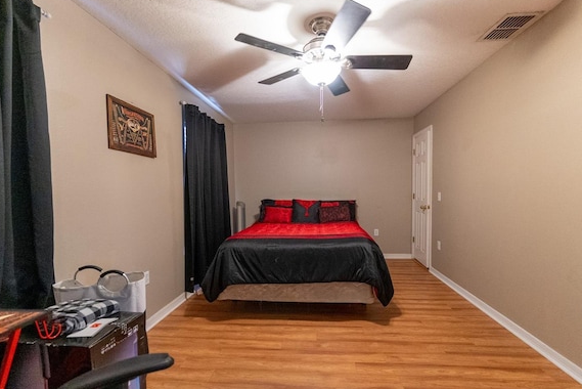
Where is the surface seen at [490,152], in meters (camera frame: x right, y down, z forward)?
(1.76, -0.37, 2.47)

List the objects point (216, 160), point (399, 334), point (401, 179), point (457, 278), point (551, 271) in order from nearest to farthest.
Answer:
point (551, 271)
point (399, 334)
point (457, 278)
point (216, 160)
point (401, 179)

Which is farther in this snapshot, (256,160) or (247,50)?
(256,160)

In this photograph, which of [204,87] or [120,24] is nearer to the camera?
[120,24]

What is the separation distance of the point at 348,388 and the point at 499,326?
1.53 m

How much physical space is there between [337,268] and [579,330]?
153cm

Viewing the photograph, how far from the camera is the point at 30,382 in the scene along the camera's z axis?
1.10 meters

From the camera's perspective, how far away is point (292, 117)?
174 inches

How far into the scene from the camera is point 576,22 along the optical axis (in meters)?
1.66

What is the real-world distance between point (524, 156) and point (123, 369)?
2629 mm

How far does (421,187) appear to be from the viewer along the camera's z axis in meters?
4.09

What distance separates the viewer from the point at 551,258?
1811 millimetres

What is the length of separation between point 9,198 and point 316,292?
2.08 metres

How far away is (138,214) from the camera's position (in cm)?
227

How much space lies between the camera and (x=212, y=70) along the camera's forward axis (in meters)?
2.70

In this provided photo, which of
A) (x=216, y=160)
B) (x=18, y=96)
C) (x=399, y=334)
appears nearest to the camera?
(x=18, y=96)

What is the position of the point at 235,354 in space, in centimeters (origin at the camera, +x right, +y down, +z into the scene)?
(-38, 111, 193)

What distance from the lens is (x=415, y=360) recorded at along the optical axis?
181 centimetres

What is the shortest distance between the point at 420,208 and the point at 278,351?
3.08 meters

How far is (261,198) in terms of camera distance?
4.85 m

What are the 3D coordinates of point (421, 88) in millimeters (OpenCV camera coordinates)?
(1478, -1188, 3196)

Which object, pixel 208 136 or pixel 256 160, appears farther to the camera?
pixel 256 160

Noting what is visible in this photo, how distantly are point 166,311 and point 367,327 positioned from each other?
1810 millimetres
